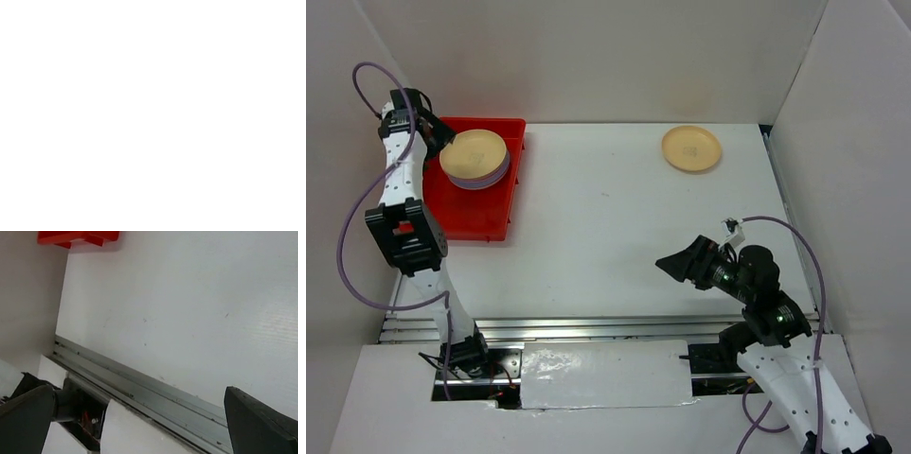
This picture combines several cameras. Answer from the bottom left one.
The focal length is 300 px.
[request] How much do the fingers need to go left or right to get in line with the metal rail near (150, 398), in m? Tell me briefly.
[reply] Approximately 0.006 metres to the right.
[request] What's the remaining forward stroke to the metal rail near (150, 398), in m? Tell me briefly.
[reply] Still 0.167 metres.
